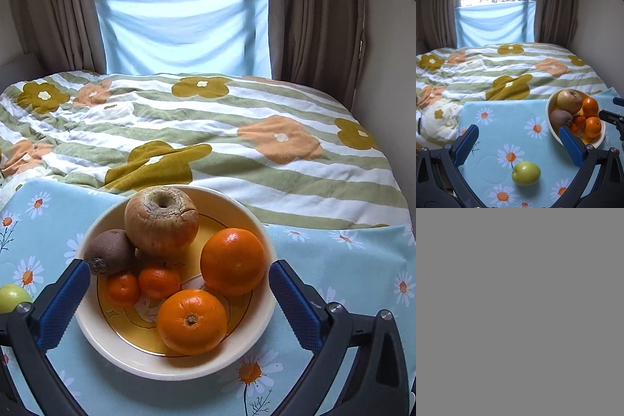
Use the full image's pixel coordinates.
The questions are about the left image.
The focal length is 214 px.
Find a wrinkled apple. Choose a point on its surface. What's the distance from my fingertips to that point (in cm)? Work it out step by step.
Where the fingertips would meet: pixel (179, 260), depth ≈ 12.9 cm
Wrinkled apple: pixel (161, 220), depth ≈ 17.9 cm
Forward = object depth − fingertip depth = 17.9 − 12.9 = 5.0 cm
Right of the fingertips ≈ -1.4 cm
Down from the fingertips ≈ -2.1 cm
Total distance = √(forward² + right² + down²) = √(5.0² + (-1.4)² + (-2.1)²) = 5.6 cm
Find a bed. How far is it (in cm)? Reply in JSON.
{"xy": [212, 131], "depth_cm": 66.7}
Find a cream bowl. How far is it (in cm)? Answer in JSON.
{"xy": [94, 333], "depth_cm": 15.4}
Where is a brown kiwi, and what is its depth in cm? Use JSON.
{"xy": [109, 251], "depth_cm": 17.9}
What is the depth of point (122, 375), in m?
0.152
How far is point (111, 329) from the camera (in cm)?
17.4
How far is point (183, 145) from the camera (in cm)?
64.7
